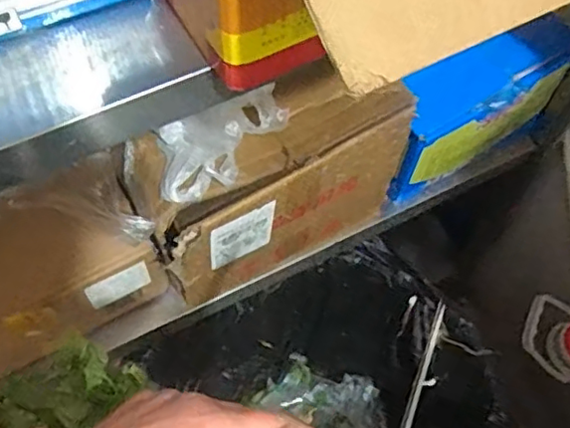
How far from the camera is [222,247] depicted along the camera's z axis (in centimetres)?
69.0

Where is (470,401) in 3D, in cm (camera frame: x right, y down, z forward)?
(25.5, 25.9, 86.2)

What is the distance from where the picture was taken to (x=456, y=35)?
300 mm

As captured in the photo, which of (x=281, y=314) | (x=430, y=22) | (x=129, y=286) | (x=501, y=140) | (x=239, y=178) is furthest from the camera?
(x=281, y=314)

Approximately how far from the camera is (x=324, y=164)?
66.3cm

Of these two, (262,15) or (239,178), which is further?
(239,178)

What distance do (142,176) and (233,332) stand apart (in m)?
0.42

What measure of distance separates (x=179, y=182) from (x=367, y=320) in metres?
0.61

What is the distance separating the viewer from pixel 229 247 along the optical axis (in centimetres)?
70.1

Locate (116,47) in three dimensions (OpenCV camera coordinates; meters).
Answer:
(-0.127, -0.126, 0.457)

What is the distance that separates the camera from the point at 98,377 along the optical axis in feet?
1.35

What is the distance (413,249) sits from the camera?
1.28 meters

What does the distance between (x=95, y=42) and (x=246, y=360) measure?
72.9 centimetres

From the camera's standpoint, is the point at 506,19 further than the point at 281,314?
No

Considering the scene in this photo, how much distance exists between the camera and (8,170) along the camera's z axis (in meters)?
0.43

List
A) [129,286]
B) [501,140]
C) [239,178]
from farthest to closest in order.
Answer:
1. [501,140]
2. [129,286]
3. [239,178]

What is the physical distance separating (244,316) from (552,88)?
1.852 feet

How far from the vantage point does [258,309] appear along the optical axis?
3.306ft

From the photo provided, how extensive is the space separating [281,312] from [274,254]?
0.923 feet

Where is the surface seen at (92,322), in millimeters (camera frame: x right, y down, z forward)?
(-240, 136, 754)

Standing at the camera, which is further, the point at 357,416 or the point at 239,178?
the point at 357,416

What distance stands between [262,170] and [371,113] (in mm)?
140

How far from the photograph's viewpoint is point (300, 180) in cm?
65.8
